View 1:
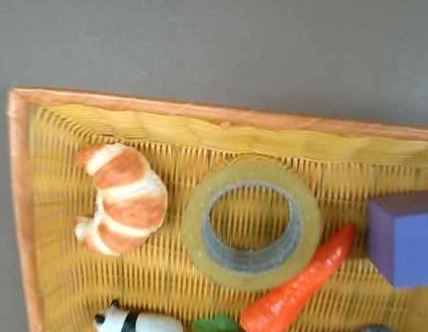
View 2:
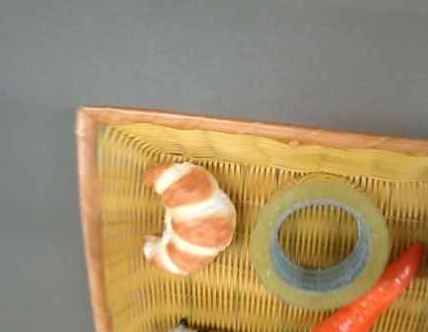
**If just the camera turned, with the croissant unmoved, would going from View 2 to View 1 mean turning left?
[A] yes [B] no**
[B] no

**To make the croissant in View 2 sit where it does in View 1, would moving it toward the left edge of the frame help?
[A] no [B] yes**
[B] yes

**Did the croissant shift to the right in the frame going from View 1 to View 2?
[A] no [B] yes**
[B] yes

